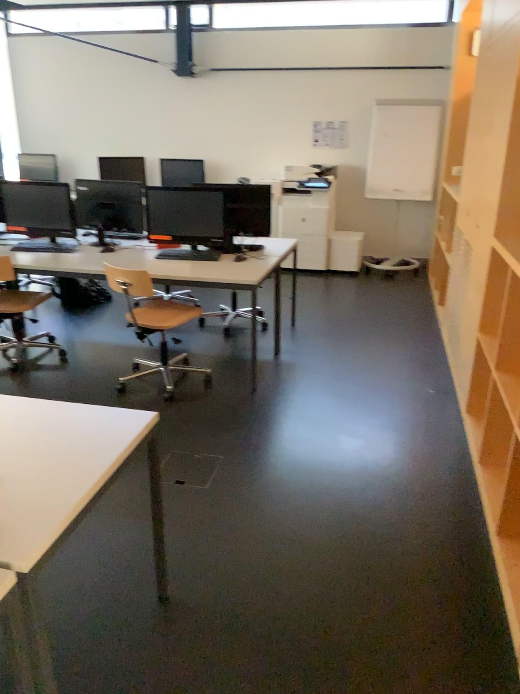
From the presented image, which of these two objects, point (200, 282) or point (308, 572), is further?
point (200, 282)

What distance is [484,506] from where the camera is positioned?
2.54m

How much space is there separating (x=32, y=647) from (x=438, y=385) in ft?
9.97

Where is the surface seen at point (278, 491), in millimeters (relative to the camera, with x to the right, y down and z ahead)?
(94, 704, 2684)

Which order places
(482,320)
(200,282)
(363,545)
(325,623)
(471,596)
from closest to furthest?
(325,623), (471,596), (363,545), (482,320), (200,282)

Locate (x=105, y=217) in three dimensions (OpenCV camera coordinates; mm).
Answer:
(-1199, -958, 4508)

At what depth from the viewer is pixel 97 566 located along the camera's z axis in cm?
219

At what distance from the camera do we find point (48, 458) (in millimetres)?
1577

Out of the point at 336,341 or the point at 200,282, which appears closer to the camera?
the point at 200,282

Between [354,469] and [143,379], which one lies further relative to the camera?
[143,379]

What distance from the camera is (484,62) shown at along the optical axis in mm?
3537

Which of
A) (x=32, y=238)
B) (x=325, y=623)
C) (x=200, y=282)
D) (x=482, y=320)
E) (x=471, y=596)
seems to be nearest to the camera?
(x=325, y=623)

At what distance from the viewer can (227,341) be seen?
4.49 meters

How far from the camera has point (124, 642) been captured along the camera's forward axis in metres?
1.87

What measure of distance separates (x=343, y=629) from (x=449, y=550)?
614mm

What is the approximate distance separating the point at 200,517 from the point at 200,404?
1.09 meters

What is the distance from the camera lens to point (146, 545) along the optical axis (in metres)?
2.31

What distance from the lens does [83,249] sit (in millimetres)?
3982

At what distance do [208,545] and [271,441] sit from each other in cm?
86

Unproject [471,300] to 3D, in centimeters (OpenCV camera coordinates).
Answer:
(127, -23, 343)

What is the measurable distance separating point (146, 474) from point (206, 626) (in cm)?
99

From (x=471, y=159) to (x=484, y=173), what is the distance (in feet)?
1.37

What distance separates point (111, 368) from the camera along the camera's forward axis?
3979 mm
